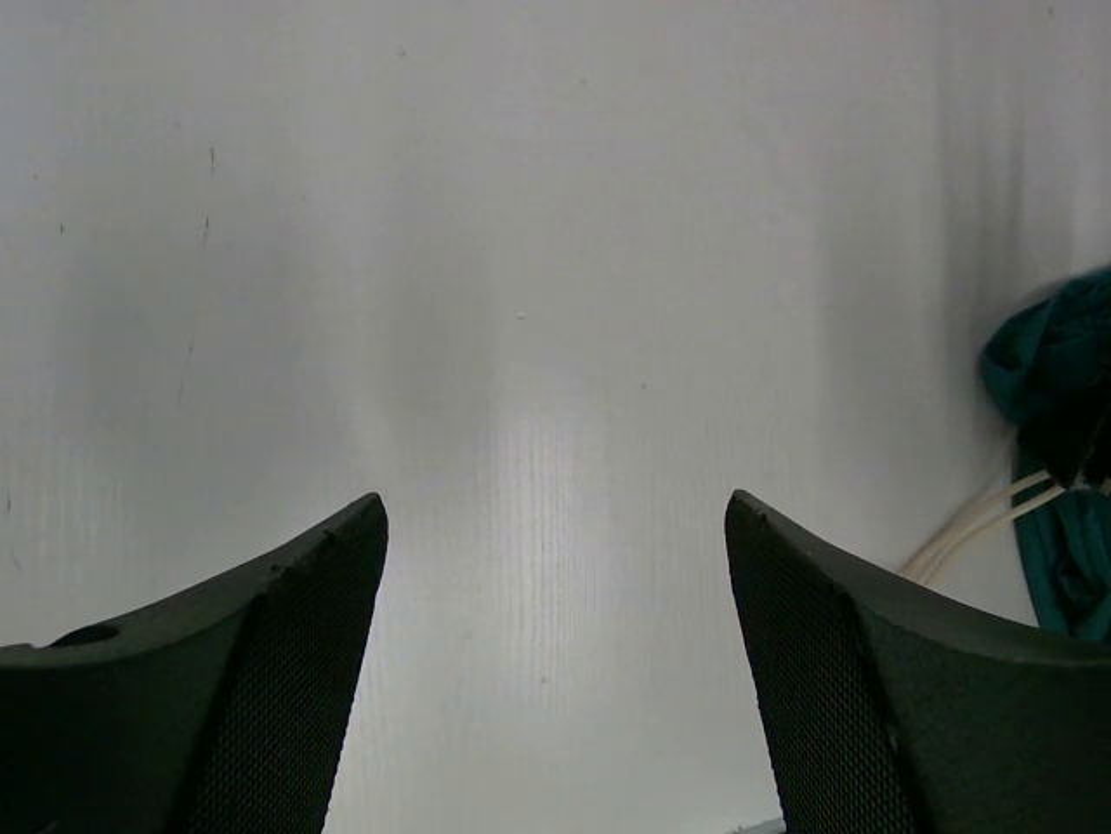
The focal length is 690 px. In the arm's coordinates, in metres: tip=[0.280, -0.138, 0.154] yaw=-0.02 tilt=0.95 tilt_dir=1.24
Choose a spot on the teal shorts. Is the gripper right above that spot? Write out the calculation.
Teal shorts: pixel (1059, 365)
Spot straight below the gripper: (427, 462)
Error right in the picture ≈ 0.368 m
Error up in the picture ≈ 0.045 m
Picture right, in the arm's axes = (cos(yaw), sin(yaw)) = (cos(-0.02), sin(-0.02)) = (1.000, -0.020)
Picture up, in the arm's axes = (-sin(yaw), cos(yaw)) = (0.020, 1.000)
Move = error right × picture right + error up × picture up = 0.368 × (1.000, -0.020) + 0.045 × (0.020, 1.000) = (0.369, 0.038) m
Target = tip + move = (0.280, -0.138) + (0.369, 0.038) = (0.649, -0.100) m
Length of the move = √(0.369² + 0.038²) = 0.371 m
Lined up (within 0.02 m)? 0.371 ≥ 0.02, so no
